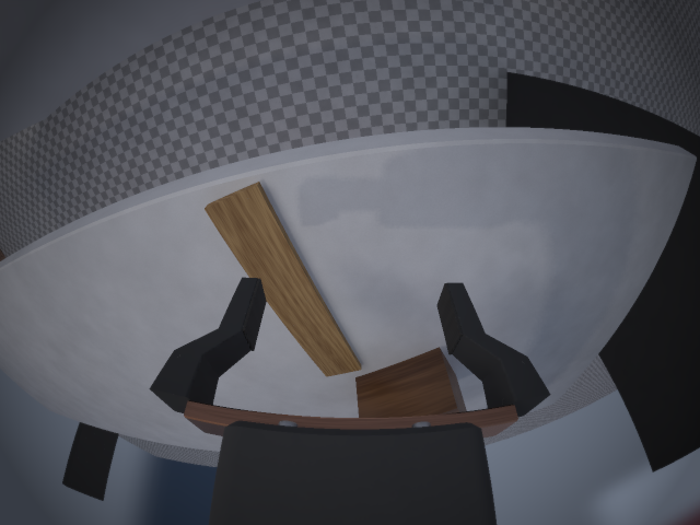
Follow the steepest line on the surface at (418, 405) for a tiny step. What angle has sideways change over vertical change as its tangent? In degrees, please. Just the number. 0
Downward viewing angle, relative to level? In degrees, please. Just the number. 51
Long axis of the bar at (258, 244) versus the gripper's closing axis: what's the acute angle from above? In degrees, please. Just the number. 70
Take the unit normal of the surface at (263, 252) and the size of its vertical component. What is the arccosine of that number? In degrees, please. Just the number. 0
